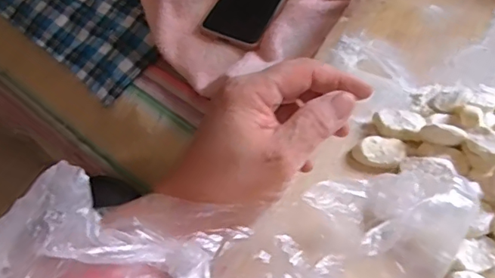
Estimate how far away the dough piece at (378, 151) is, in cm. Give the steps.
Edges: (352, 147), (405, 157)
True size ≈ 4.0 cm
Apparent size = √((405 − 352)² + (157 − 147)²) = 54 px
Focal length ≈ 490 px
Depth = focal length × true size / apparent size = 490 × 4.0 / 54 = 36.3 cm
